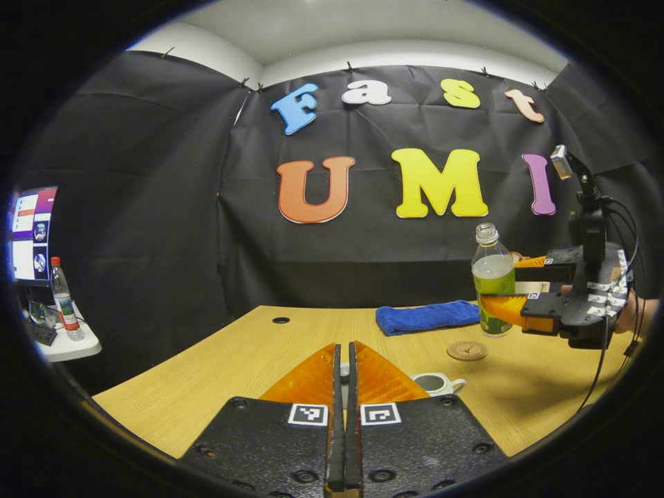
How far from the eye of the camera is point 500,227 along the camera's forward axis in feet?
2.032

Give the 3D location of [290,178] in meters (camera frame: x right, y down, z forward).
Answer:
(-0.170, -0.320, 0.837)

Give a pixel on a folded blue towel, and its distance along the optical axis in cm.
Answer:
(426, 317), 53.7 cm

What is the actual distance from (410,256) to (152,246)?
0.904m

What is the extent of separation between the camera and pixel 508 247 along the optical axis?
0.612 meters

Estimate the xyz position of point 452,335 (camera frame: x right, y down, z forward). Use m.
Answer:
(0.292, 0.240, 0.445)

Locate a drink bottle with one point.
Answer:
[61, 297]

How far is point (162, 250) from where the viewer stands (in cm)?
62.0

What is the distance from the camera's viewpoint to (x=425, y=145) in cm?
70.9

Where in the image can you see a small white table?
(62, 345)

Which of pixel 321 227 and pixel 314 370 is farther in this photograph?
pixel 321 227

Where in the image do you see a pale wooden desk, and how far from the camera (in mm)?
[232,360], 363 mm

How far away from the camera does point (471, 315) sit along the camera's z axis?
0.499 metres

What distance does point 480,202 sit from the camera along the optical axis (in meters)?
0.644

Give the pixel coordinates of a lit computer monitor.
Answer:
[29,235]

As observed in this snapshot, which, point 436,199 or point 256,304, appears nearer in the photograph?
point 436,199

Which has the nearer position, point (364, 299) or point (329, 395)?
point (329, 395)

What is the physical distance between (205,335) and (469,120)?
150.2 cm

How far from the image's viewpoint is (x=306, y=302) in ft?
2.624

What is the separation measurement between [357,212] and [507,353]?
663 mm

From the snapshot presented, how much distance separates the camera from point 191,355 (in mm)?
350

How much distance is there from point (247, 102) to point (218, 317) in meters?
1.270
